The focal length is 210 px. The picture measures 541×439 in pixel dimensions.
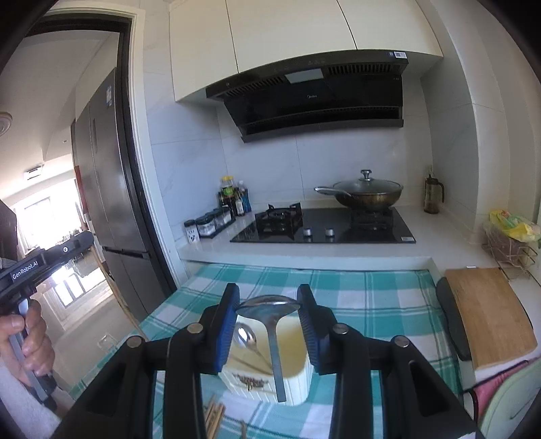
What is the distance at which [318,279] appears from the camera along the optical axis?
0.628 m

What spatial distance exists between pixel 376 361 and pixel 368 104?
3.385 ft

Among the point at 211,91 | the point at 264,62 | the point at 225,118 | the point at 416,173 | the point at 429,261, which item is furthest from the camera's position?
the point at 225,118

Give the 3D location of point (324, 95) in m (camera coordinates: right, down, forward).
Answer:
(0.264, -0.637, 0.777)

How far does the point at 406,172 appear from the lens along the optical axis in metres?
0.906

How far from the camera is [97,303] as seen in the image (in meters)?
2.272

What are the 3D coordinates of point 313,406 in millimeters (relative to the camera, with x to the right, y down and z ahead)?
(84, 310, 269)

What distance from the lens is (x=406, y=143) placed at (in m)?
0.848

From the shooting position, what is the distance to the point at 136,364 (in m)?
0.052

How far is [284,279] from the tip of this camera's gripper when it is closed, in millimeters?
549

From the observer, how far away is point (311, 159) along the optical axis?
1091 millimetres

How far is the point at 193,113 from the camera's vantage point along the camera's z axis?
0.971m

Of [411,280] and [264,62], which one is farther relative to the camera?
[264,62]

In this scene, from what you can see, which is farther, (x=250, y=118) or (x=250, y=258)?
(x=250, y=118)

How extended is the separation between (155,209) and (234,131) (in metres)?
0.721

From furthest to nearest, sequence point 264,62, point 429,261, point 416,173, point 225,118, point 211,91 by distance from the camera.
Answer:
point 225,118, point 416,173, point 211,91, point 264,62, point 429,261

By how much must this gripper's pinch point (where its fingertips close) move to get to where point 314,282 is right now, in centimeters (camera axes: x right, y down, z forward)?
(14.7, 11.6, 49.1)

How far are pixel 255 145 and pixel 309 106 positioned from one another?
43.9 cm

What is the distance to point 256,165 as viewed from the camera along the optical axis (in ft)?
4.014

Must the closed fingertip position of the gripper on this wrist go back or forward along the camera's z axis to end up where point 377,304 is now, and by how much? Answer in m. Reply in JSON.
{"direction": "forward", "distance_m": 0.344}

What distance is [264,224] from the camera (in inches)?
37.83

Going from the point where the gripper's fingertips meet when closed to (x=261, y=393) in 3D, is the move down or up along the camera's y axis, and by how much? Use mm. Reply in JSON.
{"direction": "down", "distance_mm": 237}

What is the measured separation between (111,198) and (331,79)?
1284 millimetres

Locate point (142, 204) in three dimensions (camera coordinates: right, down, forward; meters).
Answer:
(-0.543, -0.128, 0.789)

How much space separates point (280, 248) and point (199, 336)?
695mm

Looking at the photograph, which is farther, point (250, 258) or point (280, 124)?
point (280, 124)

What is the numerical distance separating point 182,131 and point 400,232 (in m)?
1.104
